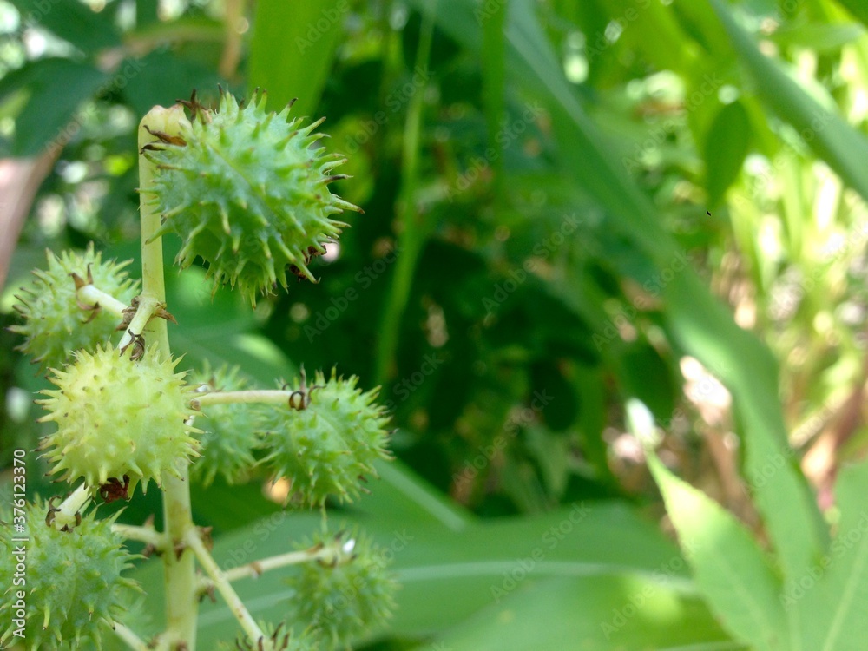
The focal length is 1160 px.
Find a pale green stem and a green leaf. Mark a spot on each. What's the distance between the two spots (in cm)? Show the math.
Pale green stem: pixel (268, 566), depth ~ 15.6 cm
Green leaf: pixel (454, 562), depth ~ 23.8 cm
Gap in the image plane ~ 3.1 cm
Depth gap = 23.8 - 15.6 = 8.2 cm
Distance = sqrt(gap in the image plane**2 + depth gap**2) = sqrt(3.1**2 + 8.2**2) = 8.8 cm
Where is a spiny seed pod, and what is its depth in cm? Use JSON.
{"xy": [246, 193], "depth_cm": 13.8}
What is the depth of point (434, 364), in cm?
28.2
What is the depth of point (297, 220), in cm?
13.9
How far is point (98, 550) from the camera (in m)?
0.14
